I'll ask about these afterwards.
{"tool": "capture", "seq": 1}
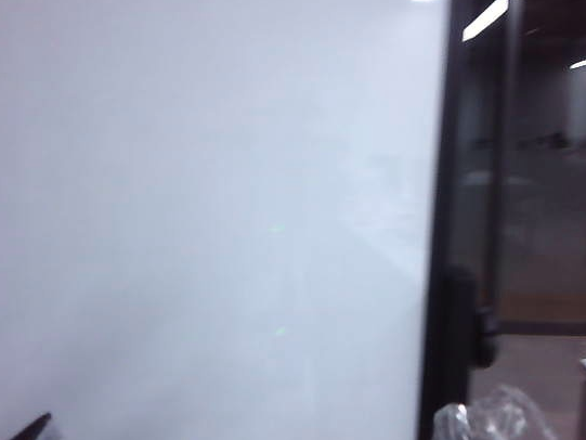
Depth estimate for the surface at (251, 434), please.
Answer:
42.6 cm
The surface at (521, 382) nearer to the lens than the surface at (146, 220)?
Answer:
no
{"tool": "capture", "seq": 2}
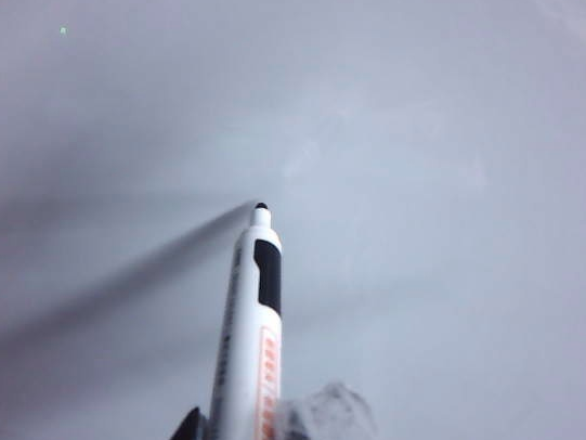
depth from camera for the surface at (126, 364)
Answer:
25.8 cm
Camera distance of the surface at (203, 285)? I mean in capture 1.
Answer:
40.3 cm
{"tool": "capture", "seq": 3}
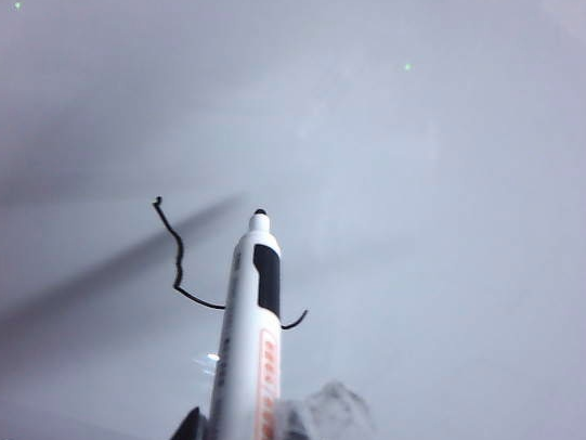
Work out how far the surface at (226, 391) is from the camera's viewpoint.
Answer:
10.4 cm
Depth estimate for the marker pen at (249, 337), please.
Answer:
11.7 cm
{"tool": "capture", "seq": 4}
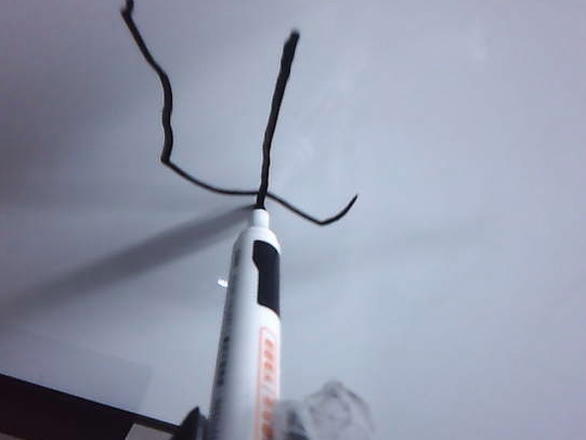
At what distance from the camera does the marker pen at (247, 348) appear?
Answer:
11.4 cm
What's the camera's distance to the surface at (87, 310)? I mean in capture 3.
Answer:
27.3 cm
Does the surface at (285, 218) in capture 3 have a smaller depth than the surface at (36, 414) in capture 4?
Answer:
yes
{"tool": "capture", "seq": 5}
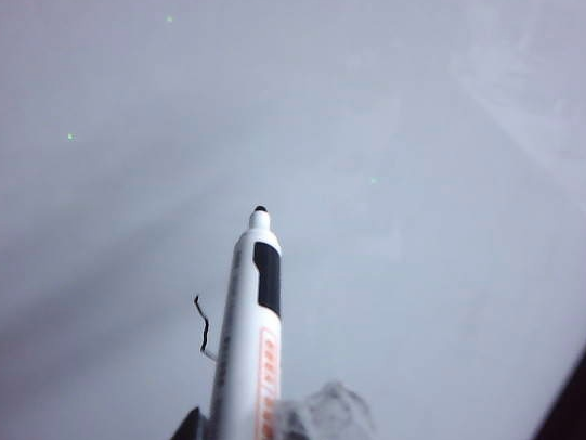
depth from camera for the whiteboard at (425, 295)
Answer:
35.0 cm
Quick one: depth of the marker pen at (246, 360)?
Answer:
11.1 cm
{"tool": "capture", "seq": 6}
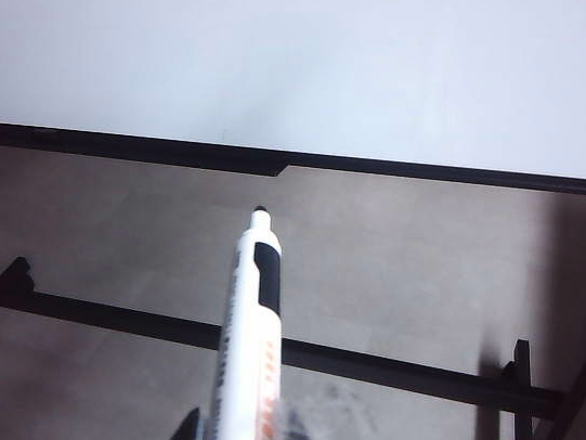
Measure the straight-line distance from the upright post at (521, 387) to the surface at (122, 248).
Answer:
123.3 cm
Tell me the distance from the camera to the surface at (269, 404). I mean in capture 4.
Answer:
10.4 cm
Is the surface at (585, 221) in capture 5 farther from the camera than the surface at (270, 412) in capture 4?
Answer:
yes
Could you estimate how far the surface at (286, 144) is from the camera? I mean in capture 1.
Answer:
38.3 cm
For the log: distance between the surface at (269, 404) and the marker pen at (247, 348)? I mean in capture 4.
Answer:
1.5 cm
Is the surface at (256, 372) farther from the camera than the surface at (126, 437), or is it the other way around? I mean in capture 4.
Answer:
the surface at (126, 437)
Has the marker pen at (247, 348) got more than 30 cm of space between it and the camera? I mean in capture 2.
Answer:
no
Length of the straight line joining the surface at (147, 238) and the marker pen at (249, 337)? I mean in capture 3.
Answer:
13.2 cm
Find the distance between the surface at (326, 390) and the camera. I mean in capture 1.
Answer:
42.3 cm
